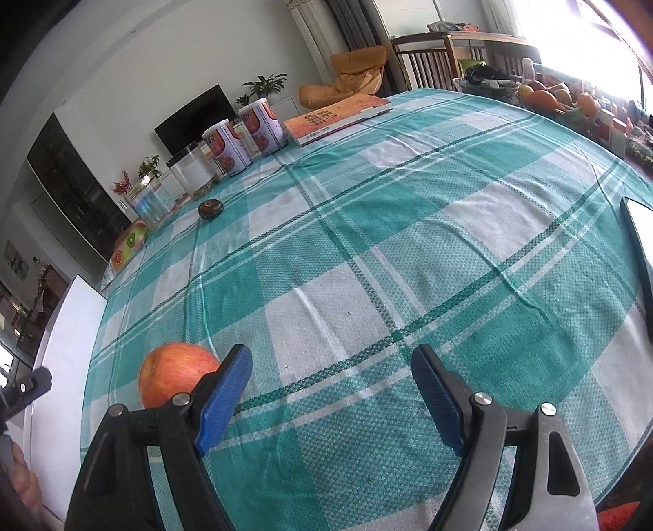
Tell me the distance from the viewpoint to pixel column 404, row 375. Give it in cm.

~13.1 centimeters

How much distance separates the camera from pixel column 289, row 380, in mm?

~153 millimeters

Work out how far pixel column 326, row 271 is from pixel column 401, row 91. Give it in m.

~2.528 meters

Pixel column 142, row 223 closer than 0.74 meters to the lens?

yes

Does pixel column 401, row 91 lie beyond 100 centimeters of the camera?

yes

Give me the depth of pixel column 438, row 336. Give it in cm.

~13.7 centimeters

